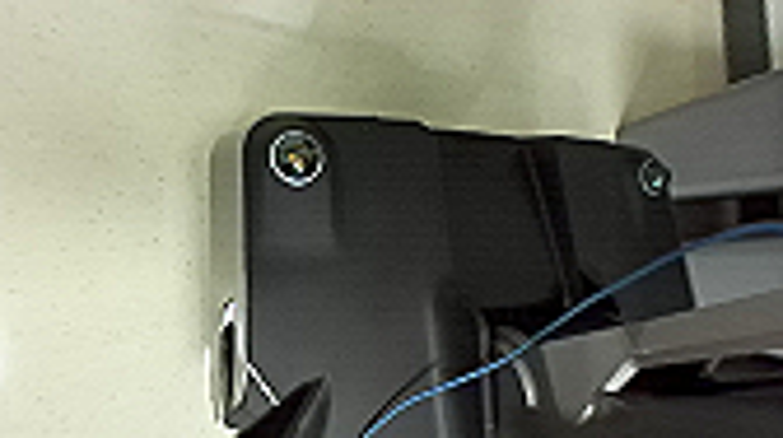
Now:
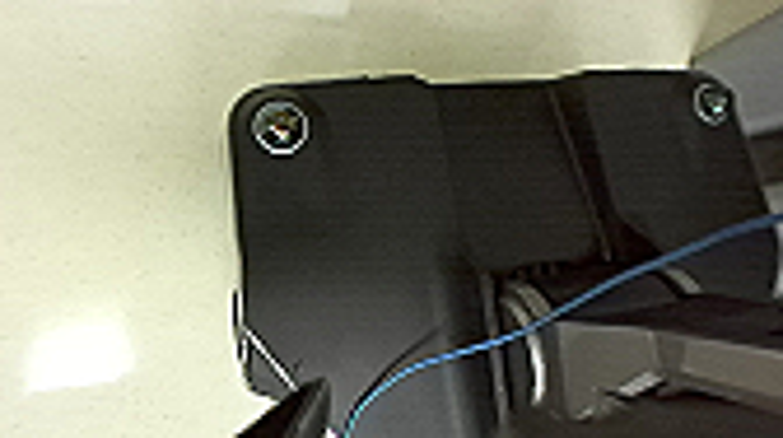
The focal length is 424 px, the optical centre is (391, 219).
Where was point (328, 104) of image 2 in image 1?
[341, 140]
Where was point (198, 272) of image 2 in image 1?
[153, 287]
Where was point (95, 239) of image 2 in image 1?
[33, 244]
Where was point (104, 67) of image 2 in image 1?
[65, 53]
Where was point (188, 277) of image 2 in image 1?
[141, 292]
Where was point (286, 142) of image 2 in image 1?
[300, 173]
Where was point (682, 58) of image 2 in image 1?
[612, 127]
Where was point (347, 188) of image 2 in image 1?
[354, 225]
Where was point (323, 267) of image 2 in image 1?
[328, 302]
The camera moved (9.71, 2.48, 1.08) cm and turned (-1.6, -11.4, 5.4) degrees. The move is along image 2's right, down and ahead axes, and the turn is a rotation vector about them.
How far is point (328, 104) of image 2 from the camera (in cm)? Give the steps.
Match in image 1: (341, 140)
Lens distortion: small
Without the rotation = (341, 140) rotated by (1.6, 11.4, -5.4) degrees = (418, 129)
Shift in x = 418 - 328 = 90 px
Pixels from centre = 418 - 391 = 27 px
Depth = (focal length · move right - pixels from centre · move ahead) / shift = (424 · 9.71 - 27 · 1.08) / 90 = (4117.04 - 29.16) / 90 = 4087.88 / 90 = 45.4 cm
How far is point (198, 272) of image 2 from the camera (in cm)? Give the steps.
Match in image 1: (153, 287)
Lens distortion: small
Without the rotation = (153, 287) rotated by (1.6, 11.4, -5.4) degrees = (261, 286)
Shift in x = 261 - 198 = 63 px
Pixels from centre = 261 - 391 = -130 px
Depth = (focal length · move right - pixels from centre · move ahead) / shift = (424 · 9.71 - (-130) · 1.08) / 63 = (4117.04 - (-140.4)) / 63 = 4257.44 / 63 = 67.6 cm
